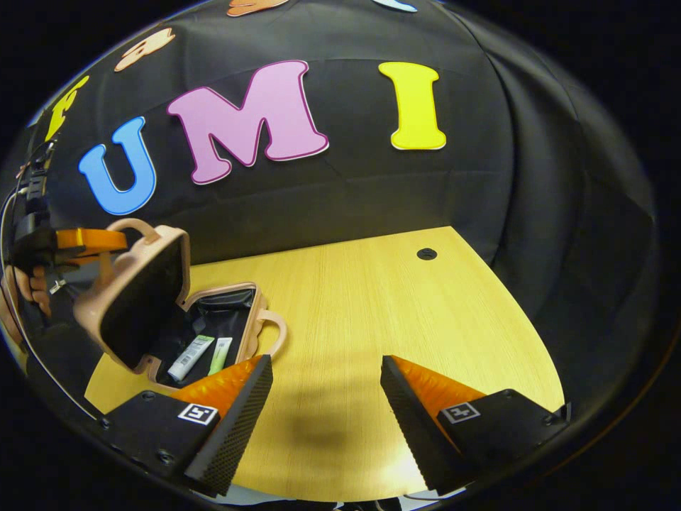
[INFO] depth reading for point (181, 379) (cm): 31.8
[INFO] camera range to the green tube @ (220, 355) (cm): 37.9
[INFO] the white tube @ (189, 357) camera distance (cm): 35.4
[INFO] range to the table @ (376, 312) (cm): 46.2
[INFO] viewer distance to point (157, 191) (cm): 46.4
